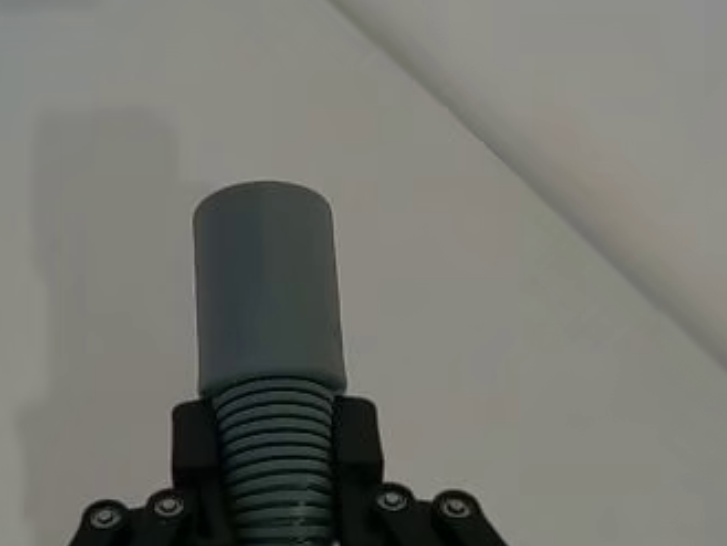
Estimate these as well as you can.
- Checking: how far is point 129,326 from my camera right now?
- 25.8 cm.
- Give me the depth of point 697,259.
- 33.7 cm.
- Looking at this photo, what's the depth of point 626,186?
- 33.8 cm.
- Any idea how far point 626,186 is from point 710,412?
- 8.6 cm.
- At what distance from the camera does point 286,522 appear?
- 13.8 cm.
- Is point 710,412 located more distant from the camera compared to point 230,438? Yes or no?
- Yes.
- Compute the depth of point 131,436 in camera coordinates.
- 24.5 cm.
